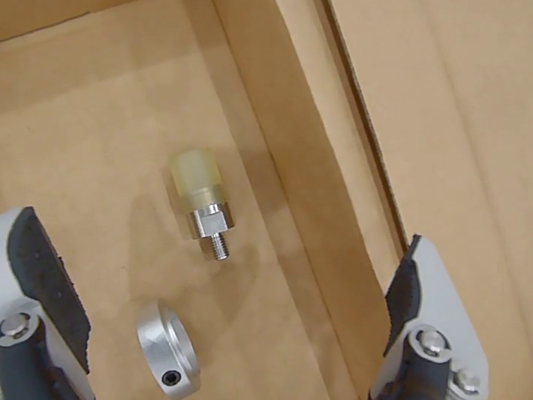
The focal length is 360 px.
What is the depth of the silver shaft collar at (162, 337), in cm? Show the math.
True size ~ 4.5 cm
Edge pixels: (148, 306), (188, 395)
Apparent size = sqrt((188 - 148)**2 + (395 - 306)**2) = 98 px
Distance from the camera = focal length * true size / apparent size = 360 * 4.5 / 98 = 16.5 cm
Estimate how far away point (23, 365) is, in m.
0.07
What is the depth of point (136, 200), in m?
0.20
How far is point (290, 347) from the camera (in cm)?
20.8
